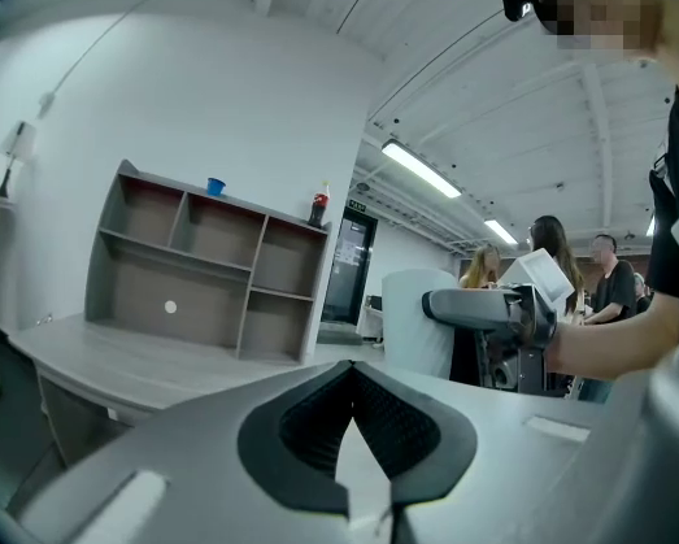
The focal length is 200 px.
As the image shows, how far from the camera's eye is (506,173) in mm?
1878

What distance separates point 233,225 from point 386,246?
357.4 centimetres

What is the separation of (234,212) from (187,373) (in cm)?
60.1

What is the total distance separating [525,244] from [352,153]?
14.753ft

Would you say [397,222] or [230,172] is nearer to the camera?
[230,172]

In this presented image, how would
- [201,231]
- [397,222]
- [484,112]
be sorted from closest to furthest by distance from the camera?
[201,231] → [484,112] → [397,222]

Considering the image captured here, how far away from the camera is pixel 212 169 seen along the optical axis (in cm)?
71.2

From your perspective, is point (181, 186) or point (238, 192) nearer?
point (181, 186)

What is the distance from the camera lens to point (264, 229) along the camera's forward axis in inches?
27.11

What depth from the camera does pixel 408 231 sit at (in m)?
4.250

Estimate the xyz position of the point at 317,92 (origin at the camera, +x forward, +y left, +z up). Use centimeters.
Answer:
(88.0, 14.2, 101.7)

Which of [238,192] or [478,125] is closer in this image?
[238,192]

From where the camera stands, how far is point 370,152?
2.316 metres

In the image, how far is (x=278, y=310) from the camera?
84.1 centimetres

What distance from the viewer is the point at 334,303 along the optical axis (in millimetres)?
3818

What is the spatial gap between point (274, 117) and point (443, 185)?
1958 millimetres

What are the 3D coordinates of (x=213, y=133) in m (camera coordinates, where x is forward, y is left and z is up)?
(0.698, 0.579, 0.622)

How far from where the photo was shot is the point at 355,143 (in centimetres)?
99.1

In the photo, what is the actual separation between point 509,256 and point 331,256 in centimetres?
518.0

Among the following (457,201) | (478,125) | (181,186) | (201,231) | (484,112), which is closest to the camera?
(181,186)

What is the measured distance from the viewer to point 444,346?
0.528 ft

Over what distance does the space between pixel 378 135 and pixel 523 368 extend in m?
2.434

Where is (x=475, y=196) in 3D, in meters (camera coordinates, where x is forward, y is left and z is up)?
(2.627, -2.189, 1.225)
